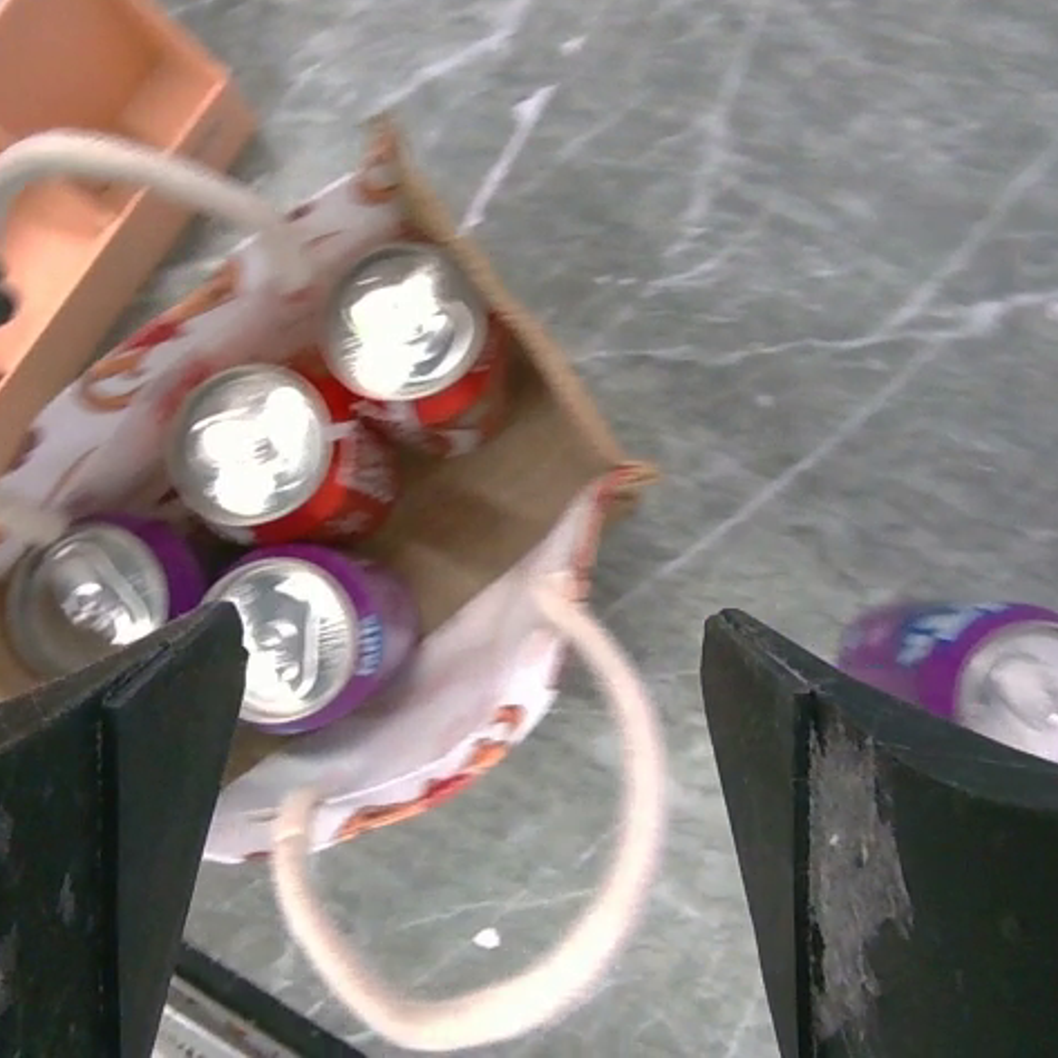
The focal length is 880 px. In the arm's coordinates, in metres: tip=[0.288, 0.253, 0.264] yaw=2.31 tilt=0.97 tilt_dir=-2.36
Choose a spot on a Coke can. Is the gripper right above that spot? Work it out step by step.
Coke can: pixel (274, 464)
Going straight down, the gripper lands at: (524, 604)
Gap right in the picture: about -0.084 m
Gap up in the picture: about 0.046 m
Picture right, in the arm's axes = (cos(yaw), sin(yaw)) = (cos(2.31), sin(2.31)) = (-0.674, 0.739)
Picture up, in the arm's axes = (-sin(yaw), cos(yaw)) = (-0.739, -0.674)
Move = gap right * picture right + gap up * picture up = -0.084 * (-0.674, 0.739) + 0.046 * (-0.739, -0.674) = (0.023, -0.093) m
Goal = tip + move = (0.288, 0.253) + (0.023, -0.093) = (0.311, 0.160) m
Length of the move = sqrt(0.023^2 + (-0.093)^2) = 0.096 m
Lined up (within 0.02 m)? 0.096 >= 0.02, so no
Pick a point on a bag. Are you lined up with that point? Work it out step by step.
Bag: pixel (493, 533)
Going straight down, the gripper lands at: (524, 604)
Gap right in the picture: about -0.021 m
Gap up in the picture: about 0.031 m
Picture right, in the arm's axes = (cos(yaw), sin(yaw)) = (cos(2.31), sin(2.31)) = (-0.674, 0.739)
Picture up, in the arm's axes = (-sin(yaw), cos(yaw)) = (-0.739, -0.674)
Move = gap right * picture right + gap up * picture up = -0.021 * (-0.674, 0.739) + 0.031 * (-0.739, -0.674) = (-0.009, -0.036) m
Goal = tip + move = (0.288, 0.253) + (-0.009, -0.036) = (0.279, 0.217) m
Length of the move = sqrt((-0.009)^2 + (-0.036)^2) = 0.037 m
Lined up (within 0.02 m)? 0.037 >= 0.02, so no
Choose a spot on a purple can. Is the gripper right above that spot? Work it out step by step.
Purple can: pixel (327, 620)
Going straight down, the gripper lands at: (524, 604)
Gap right in the picture: about -0.066 m
Gap up in the picture: about -0.006 m
Picture right, in the arm's axes = (cos(yaw), sin(yaw)) = (cos(2.31), sin(2.31)) = (-0.674, 0.739)
Picture up, in the arm's axes = (-sin(yaw), cos(yaw)) = (-0.739, -0.674)
Move = gap right * picture right + gap up * picture up = -0.066 * (-0.674, 0.739) + (-0.006) * (-0.739, -0.674) = (0.049, -0.045) m
Goal = tip + move = (0.288, 0.253) + (0.049, -0.045) = (0.337, 0.208) m
Length of the move = sqrt(0.049^2 + (-0.045)^2) = 0.067 m
Lined up (within 0.02 m)? 0.067 >= 0.02, so no
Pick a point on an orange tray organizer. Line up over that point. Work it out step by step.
Orange tray organizer: pixel (83, 57)
Going straight down, the gripper lands at: (524, 604)
Gap right in the picture: about -0.200 m
Gap up in the picture: about 0.239 m
Picture right, in the arm's axes = (cos(yaw), sin(yaw)) = (cos(2.31), sin(2.31)) = (-0.674, 0.739)
Picture up, in the arm's axes = (-sin(yaw), cos(yaw)) = (-0.739, -0.674)
Move = gap right * picture right + gap up * picture up = -0.200 * (-0.674, 0.739) + 0.239 * (-0.739, -0.674) = (-0.042, -0.309) m
Goal = tip + move = (0.288, 0.253) + (-0.042, -0.309) = (0.246, -0.056) m
Length of the move = sqrt((-0.042)^2 + (-0.309)^2) = 0.312 m
Lined up to begin with (within 0.02 m)? 0.312 >= 0.02, so no
